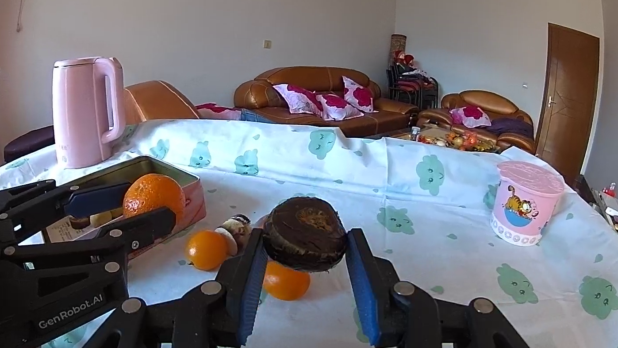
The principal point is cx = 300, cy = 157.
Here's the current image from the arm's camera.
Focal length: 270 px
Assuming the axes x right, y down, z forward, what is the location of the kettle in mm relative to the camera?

-416, -155, 370

